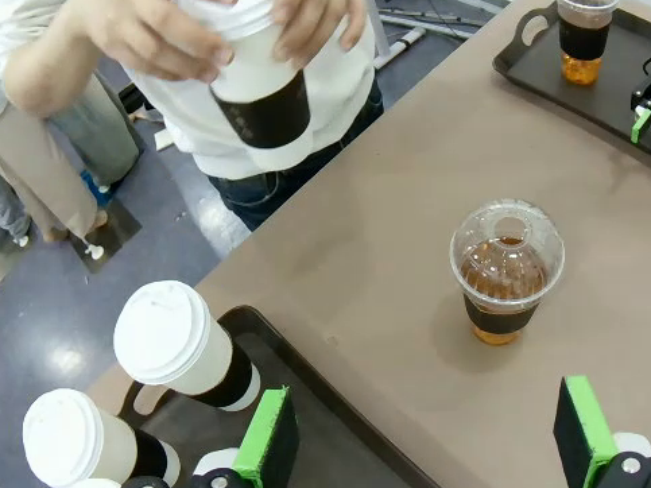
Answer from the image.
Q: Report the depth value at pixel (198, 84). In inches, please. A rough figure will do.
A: That's 23in.
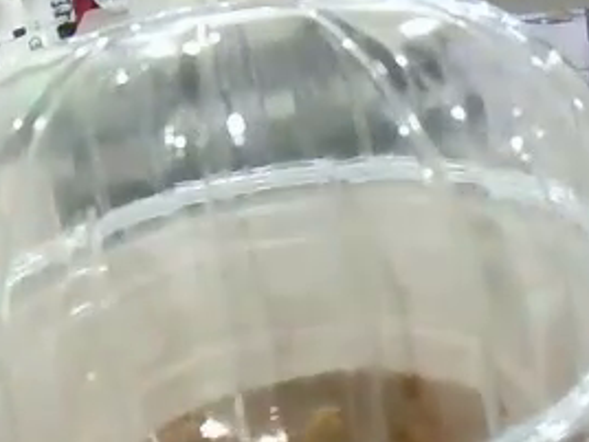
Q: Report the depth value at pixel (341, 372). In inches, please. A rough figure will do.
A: That's 3in.
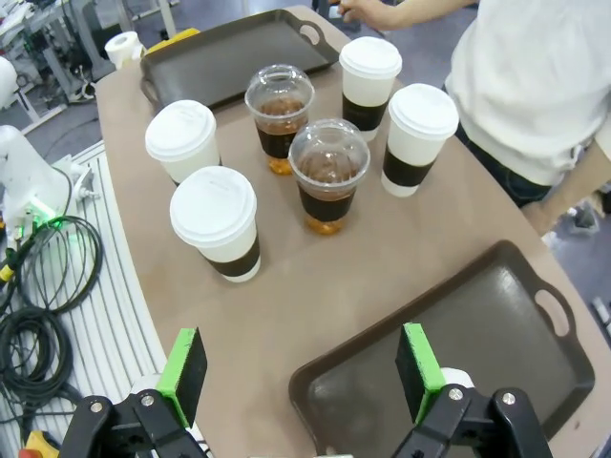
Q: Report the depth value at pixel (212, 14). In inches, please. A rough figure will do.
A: That's 96in.
